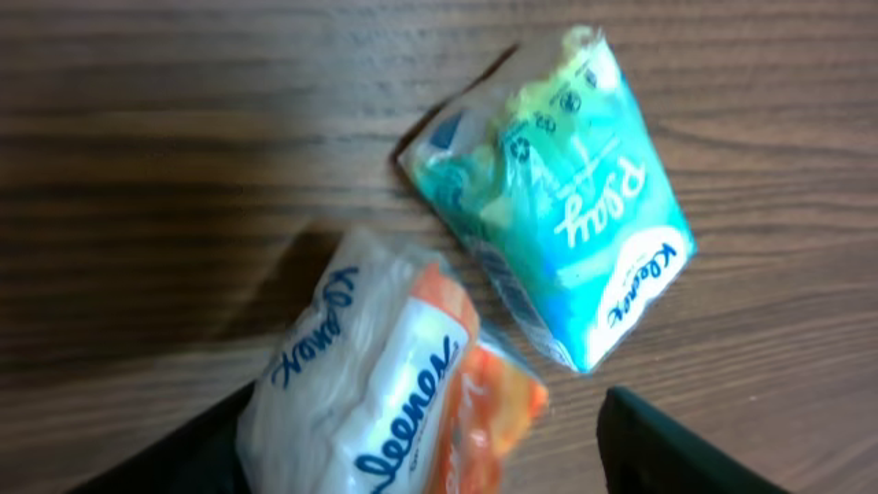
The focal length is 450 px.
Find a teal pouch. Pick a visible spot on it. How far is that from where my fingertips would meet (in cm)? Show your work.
Where the fingertips would meet: pixel (435, 406), depth ≈ 9.5 cm
Teal pouch: pixel (531, 163), depth ≈ 9.3 cm
Ahead = object depth - fingertip depth = 9.3 - 9.5 = -0.2 cm
Right of the fingertips ≈ 2.0 cm
Down from the fingertips ≈ -5.1 cm
Total distance = sqrt(ahead^2 + right^2 + down^2) = sqrt((-0.2)^2 + 2.0^2 + (-5.1)^2) = 5.5 cm
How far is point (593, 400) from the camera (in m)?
0.160
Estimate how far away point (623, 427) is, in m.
0.084
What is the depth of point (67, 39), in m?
0.088
